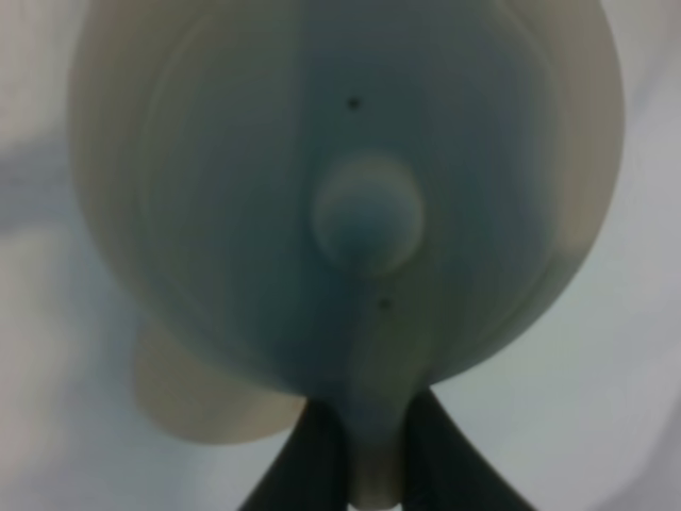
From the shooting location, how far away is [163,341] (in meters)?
0.224

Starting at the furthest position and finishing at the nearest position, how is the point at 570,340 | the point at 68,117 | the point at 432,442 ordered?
the point at 570,340 > the point at 68,117 > the point at 432,442

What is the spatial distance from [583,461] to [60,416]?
462mm

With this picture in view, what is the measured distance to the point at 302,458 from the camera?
9.2 cm

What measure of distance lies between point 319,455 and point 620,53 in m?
0.235

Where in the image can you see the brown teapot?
(351, 203)

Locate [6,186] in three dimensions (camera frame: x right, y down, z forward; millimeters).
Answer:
(-86, -18, 168)

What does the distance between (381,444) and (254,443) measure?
7.65 inches

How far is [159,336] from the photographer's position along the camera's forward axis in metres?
0.222

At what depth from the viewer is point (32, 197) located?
17.3 cm

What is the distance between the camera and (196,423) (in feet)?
0.850

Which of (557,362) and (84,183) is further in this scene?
(557,362)

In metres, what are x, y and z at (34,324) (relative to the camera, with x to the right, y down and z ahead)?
(-0.091, 0.020, 0.194)

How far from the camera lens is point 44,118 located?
16.3 centimetres

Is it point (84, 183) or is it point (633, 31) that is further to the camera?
point (633, 31)

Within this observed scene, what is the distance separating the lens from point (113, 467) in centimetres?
25.1

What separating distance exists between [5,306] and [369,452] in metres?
0.128

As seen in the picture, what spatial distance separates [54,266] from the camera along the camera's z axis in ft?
0.613
